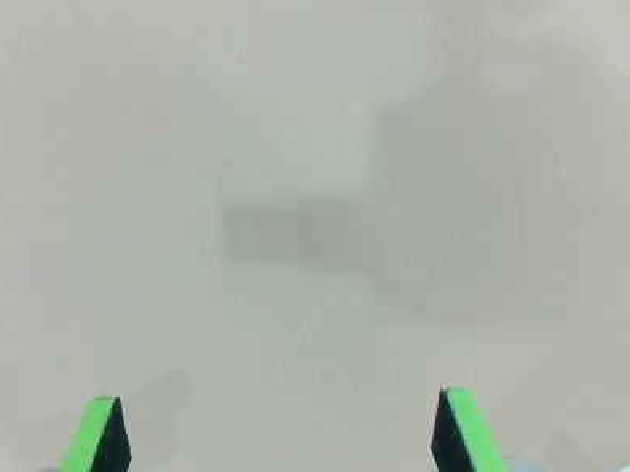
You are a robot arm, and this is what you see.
From the look of it, point <145, 434> is 312 millimetres from the camera.
The distance between the camera and point <445, 88> comes out to 250 millimetres.
The range from the camera to point <189, 77> is 258 millimetres.
The range from the camera to point <129, 316> is 292 millimetres.
